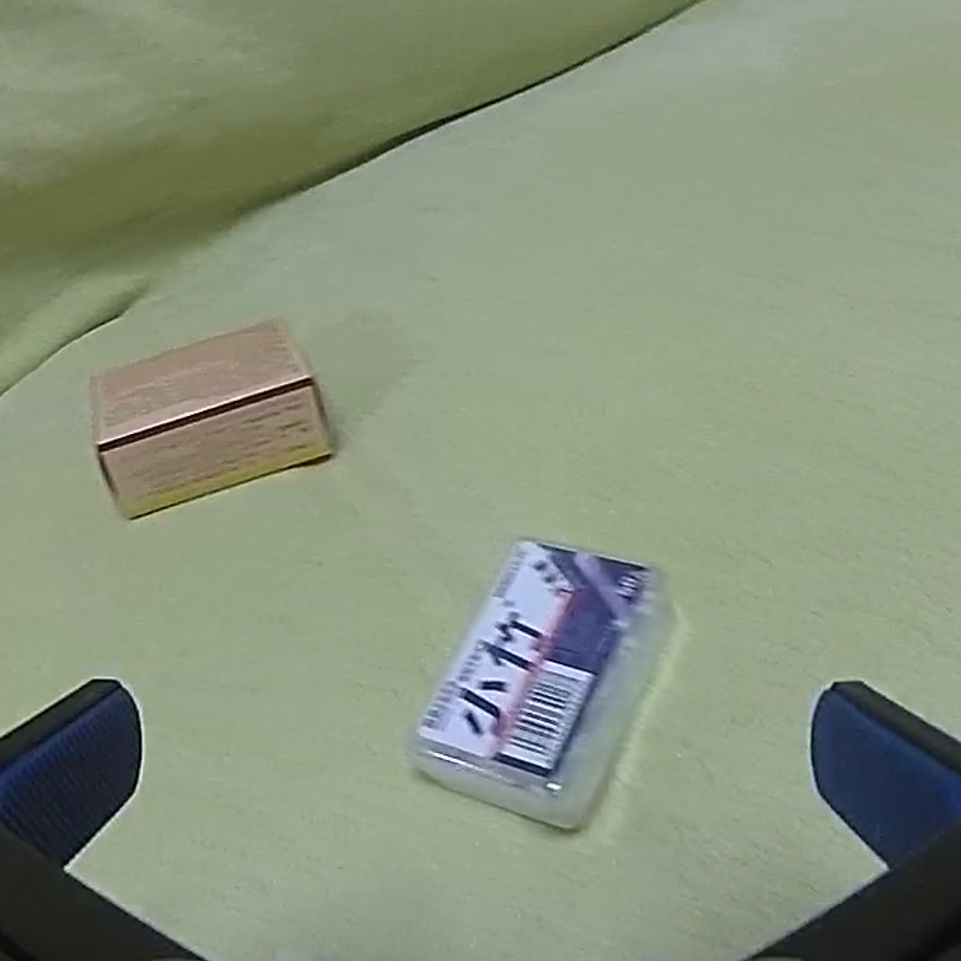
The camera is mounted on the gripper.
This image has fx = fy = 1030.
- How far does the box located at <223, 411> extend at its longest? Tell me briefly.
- The span of the box located at <223, 411> along its longest direction is 10.7 cm.
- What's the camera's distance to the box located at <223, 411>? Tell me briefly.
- From the viewpoint of this photo, the box located at <223, 411> is 45.5 cm away.
